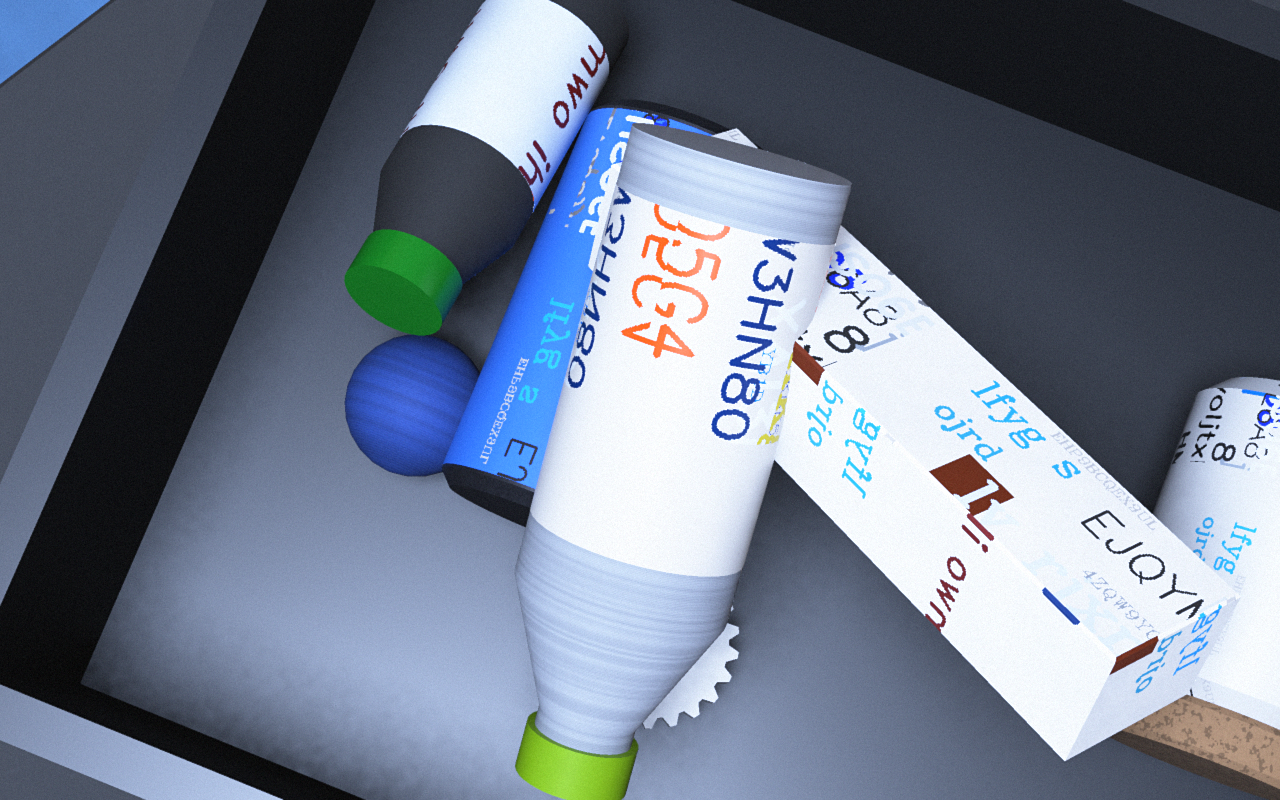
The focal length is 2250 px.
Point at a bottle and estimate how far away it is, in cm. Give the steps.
Location: (481, 152)
Opposite edges: (415, 113), (545, 188)
Size in pixels = sqrt((545 - 415)^2 + (188 - 113)^2) = 150 px
Real size ≈ 4.2 cm
Depth = focal length * real size / size in pixels = 2250 * 4.2 / 150 = 63.0 cm
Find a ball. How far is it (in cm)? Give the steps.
Location: (409, 402)
Opposite edges: (349, 380), (459, 422)
Size in pixels = sqrt((459 - 349)^2 + (422 - 380)^2) = 118 px
Real size ≈ 3.6 cm
Depth = focal length * real size / size in pixels = 2250 * 3.6 / 118 = 68.6 cm
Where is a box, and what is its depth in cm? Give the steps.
Location: (988, 511)
Opposite edges: (794, 345), (1175, 700)
Size in pixels = sqrt((1175 - 794)^2 + (700 - 345)^2) = 521 px
Real size ≈ 12.3 cm
Depth = focal length * real size / size in pixels = 2250 * 12.3 / 521 = 53.1 cm
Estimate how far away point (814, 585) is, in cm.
69.1
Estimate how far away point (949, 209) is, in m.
0.709
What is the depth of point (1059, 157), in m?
0.712
